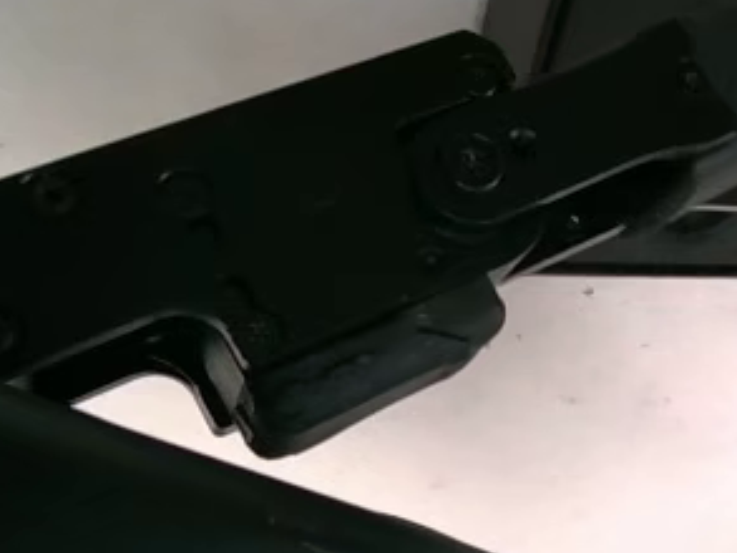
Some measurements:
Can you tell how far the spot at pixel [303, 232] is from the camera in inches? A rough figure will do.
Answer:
~3 inches
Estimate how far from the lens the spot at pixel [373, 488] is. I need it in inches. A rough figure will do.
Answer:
~14 inches
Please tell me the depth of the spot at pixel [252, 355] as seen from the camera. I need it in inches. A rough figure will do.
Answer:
~3 inches
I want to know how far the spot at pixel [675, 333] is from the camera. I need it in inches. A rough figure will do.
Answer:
~12 inches
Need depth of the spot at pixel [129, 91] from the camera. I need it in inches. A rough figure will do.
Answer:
~8 inches
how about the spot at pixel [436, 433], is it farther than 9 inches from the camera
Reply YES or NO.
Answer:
YES
